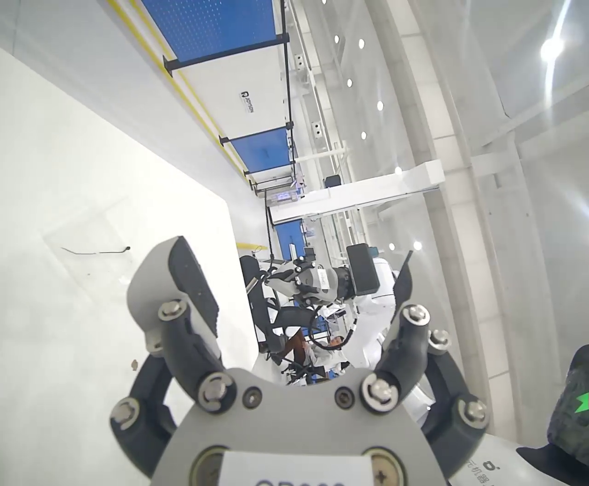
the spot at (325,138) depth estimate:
5.71 m
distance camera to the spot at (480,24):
2.91 m
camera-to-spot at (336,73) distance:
5.52 m
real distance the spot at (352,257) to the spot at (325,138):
6.10 m
